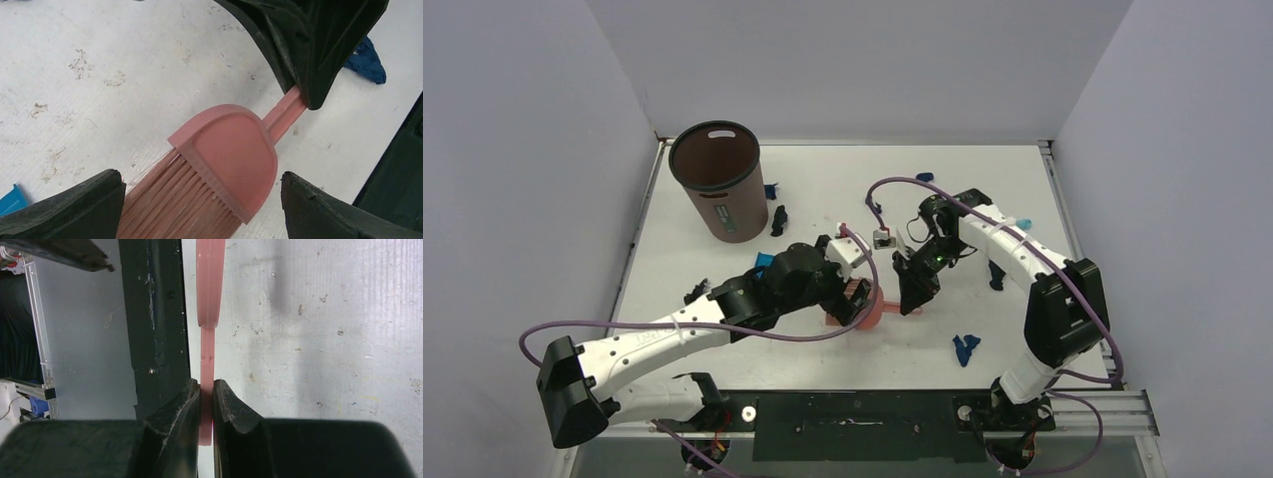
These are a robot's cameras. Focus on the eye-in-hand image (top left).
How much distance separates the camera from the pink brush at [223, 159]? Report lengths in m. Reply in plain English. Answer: The pink brush at [223, 159] appears at a camera distance of 0.175 metres.
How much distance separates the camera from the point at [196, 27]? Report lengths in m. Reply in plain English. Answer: The point at [196, 27] appears at a camera distance of 0.380 metres.
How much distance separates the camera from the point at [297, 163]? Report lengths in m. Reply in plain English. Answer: The point at [297, 163] appears at a camera distance of 0.342 metres.
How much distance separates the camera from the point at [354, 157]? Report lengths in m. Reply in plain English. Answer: The point at [354, 157] appears at a camera distance of 0.347 metres.
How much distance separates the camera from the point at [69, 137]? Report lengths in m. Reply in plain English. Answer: The point at [69, 137] appears at a camera distance of 0.339 metres.
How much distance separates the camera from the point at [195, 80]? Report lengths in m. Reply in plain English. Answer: The point at [195, 80] appears at a camera distance of 0.362 metres.
